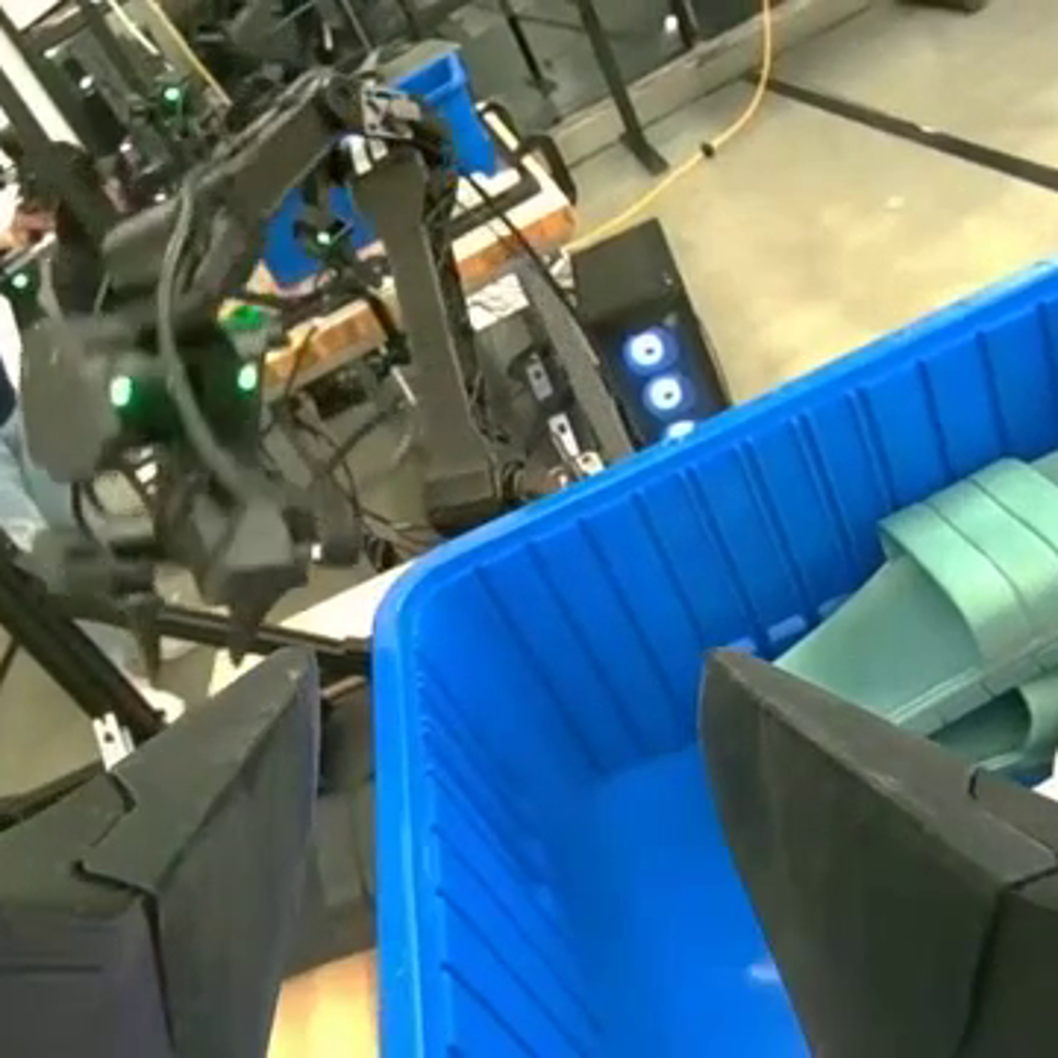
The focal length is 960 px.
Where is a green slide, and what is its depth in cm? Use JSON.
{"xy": [1030, 559], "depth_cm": 44.0}
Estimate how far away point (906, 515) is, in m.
0.505
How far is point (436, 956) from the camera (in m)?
0.352
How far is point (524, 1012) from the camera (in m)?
0.403
